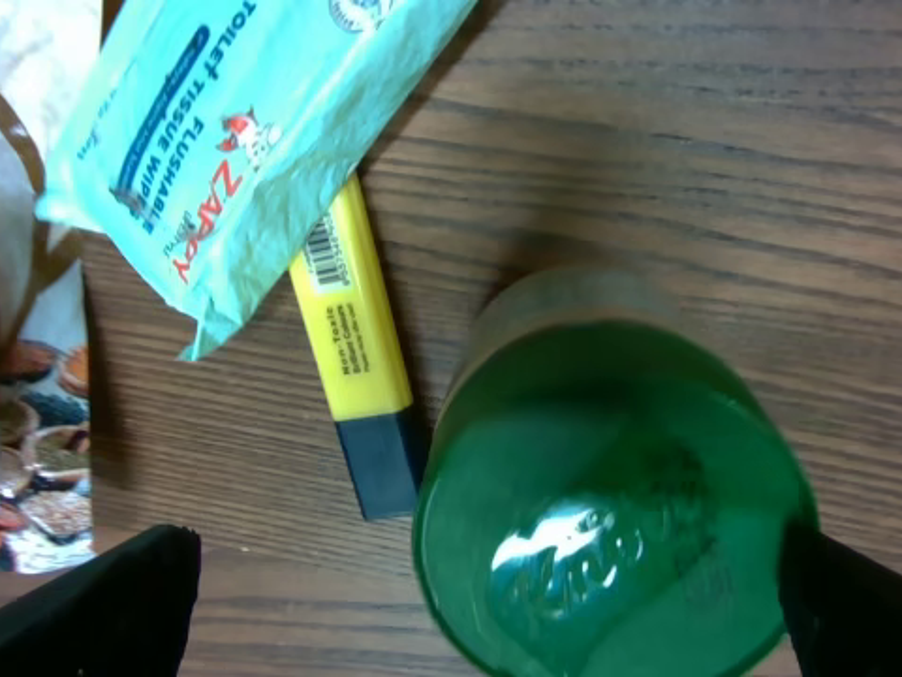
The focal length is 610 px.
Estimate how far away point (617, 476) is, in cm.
8.2
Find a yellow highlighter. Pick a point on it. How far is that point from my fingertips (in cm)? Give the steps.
Where the fingertips would meet: pixel (491, 560), depth ≈ 9.5 cm
Yellow highlighter: pixel (337, 266), depth ≈ 16.4 cm
Ahead = object depth − fingertip depth = 16.4 − 9.5 = 6.9 cm
Right of the fingertips ≈ -4.1 cm
Down from the fingertips ≈ -5.4 cm
Straight-line distance = √(ahead² + right² + down²) = √(6.9² + (-4.1)² + (-5.4)²) = 9.7 cm
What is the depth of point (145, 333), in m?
0.197
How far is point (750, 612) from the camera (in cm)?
8.8
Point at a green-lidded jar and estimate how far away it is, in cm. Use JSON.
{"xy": [617, 489], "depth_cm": 8.2}
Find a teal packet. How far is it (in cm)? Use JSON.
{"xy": [245, 93], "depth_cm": 13.7}
